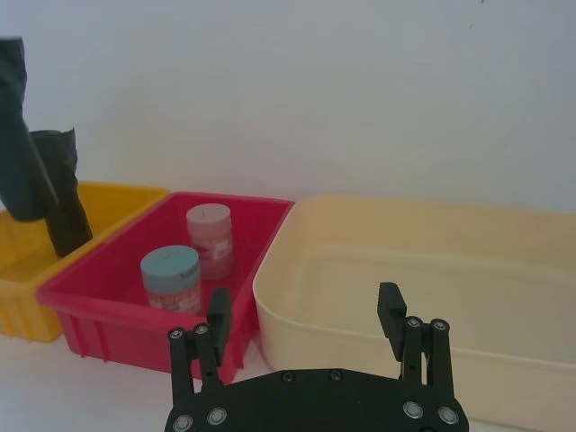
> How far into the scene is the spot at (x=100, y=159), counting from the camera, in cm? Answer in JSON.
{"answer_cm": 58.6}
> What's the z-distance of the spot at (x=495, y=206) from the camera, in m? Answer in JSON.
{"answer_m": 0.471}
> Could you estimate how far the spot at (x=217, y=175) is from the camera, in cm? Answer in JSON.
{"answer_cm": 55.4}
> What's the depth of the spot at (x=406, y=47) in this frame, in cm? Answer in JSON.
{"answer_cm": 41.7}
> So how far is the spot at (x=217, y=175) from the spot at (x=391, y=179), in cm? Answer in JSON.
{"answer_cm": 26.2}
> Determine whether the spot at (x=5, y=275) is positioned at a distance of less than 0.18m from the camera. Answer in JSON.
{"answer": false}
